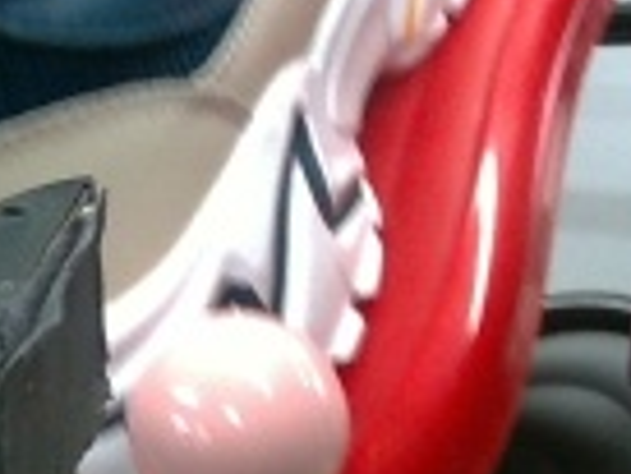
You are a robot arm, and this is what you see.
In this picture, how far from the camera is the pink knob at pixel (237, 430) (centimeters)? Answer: Around 12.9 centimeters.
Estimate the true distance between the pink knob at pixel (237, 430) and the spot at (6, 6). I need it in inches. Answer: Around 2.6 inches.
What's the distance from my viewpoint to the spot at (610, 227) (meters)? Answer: Around 1.779 meters.
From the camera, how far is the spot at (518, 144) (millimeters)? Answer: Around 184 millimeters.
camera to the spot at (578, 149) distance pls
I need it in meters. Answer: Around 1.746 meters.
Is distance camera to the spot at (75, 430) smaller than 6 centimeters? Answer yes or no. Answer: No.
